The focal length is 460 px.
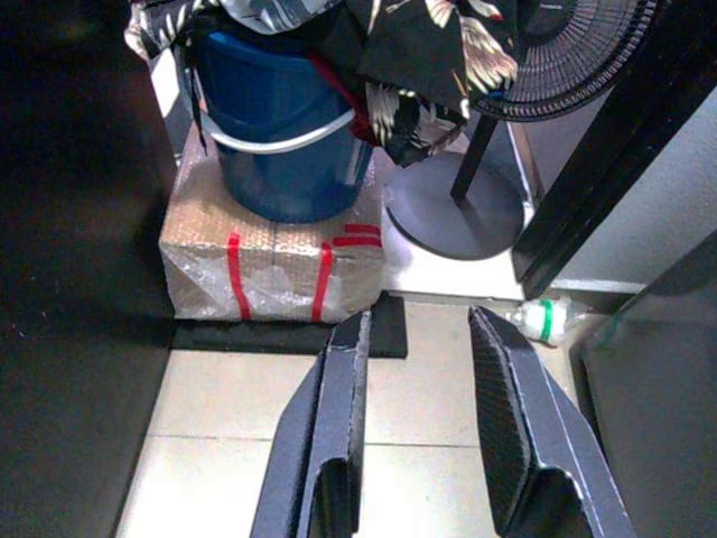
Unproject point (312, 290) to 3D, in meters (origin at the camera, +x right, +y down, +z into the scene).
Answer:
(-0.084, 0.034, 0.767)

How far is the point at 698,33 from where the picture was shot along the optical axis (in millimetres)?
535

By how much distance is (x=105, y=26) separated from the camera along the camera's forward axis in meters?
0.497

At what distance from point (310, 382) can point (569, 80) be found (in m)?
0.788

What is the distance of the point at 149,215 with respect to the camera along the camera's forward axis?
67.4 cm

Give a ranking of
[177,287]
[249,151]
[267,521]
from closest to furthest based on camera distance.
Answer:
1. [267,521]
2. [249,151]
3. [177,287]

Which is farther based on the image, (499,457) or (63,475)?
(63,475)

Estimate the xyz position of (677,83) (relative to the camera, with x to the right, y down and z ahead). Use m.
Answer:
(0.399, -0.238, 0.571)

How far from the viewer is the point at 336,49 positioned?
411mm

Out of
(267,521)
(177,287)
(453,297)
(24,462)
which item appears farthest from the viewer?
(453,297)

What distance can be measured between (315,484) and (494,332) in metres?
0.048

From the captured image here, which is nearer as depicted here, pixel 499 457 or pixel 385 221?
pixel 499 457

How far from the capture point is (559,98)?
73.0 cm

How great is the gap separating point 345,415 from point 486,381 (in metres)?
0.034

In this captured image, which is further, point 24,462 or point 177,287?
point 177,287

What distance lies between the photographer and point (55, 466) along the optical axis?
0.486 metres

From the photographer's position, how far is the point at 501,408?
0.274 ft

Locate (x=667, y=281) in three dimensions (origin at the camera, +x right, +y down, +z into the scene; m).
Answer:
(0.465, 0.017, 0.689)

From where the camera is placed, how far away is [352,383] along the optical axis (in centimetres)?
8.2

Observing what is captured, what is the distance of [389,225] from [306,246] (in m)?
0.355

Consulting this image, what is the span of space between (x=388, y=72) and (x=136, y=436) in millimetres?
651

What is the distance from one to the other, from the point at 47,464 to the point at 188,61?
1.449ft

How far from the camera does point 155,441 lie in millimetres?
754
